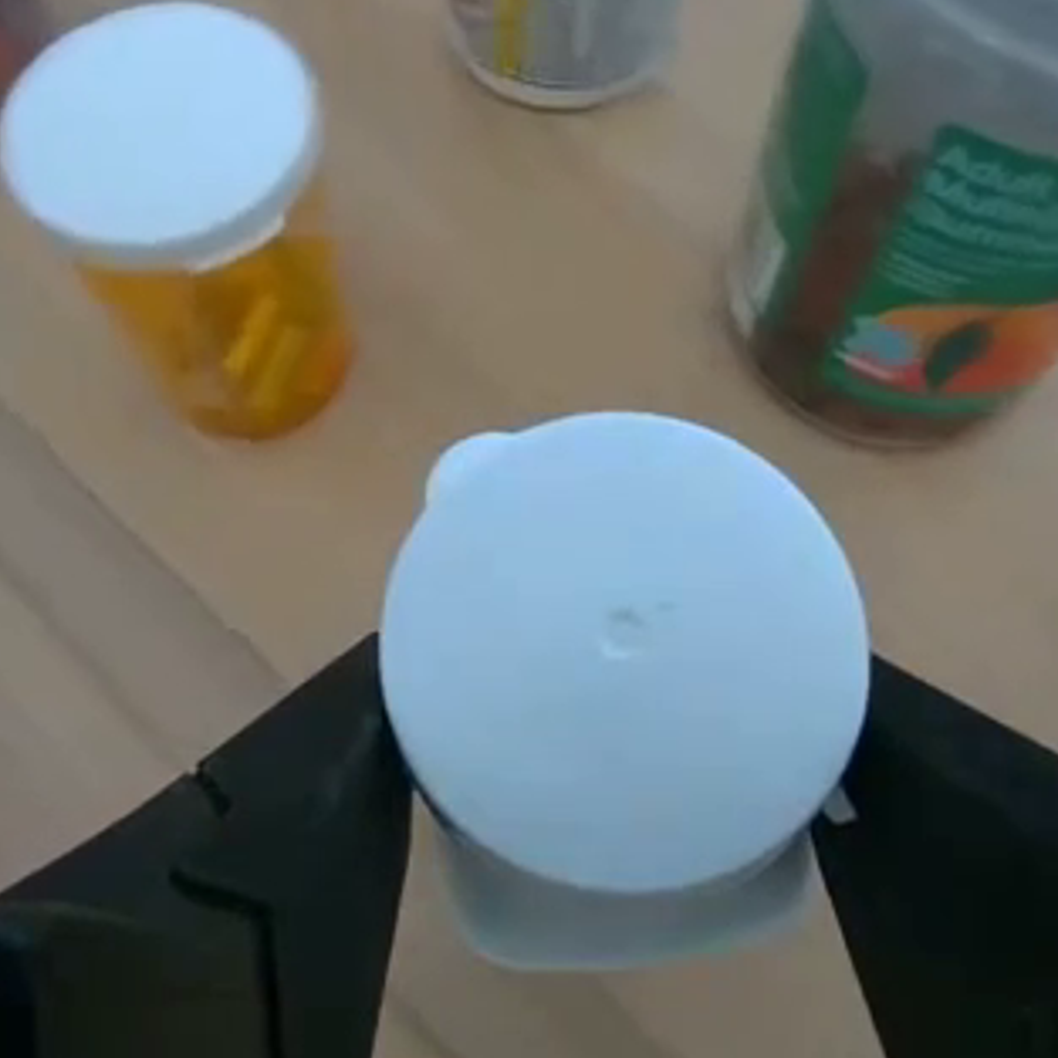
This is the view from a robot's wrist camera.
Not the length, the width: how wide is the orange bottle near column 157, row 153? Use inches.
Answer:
Something like 1.7 in.
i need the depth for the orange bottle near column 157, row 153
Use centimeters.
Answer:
Somewhere near 15.6 cm.
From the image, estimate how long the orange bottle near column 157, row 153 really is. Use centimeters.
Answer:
Maybe 7.3 cm.
